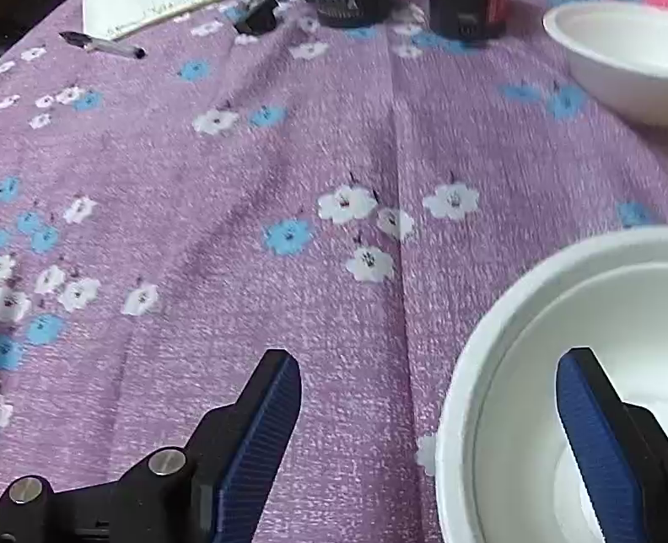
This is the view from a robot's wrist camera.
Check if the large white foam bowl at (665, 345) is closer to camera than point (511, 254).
yes
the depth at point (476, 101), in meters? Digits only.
0.274
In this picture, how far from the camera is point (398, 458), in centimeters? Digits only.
16.8
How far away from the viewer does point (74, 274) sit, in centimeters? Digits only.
23.7
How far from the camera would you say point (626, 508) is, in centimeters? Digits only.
6.5
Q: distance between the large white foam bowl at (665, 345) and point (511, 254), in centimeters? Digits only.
7.8
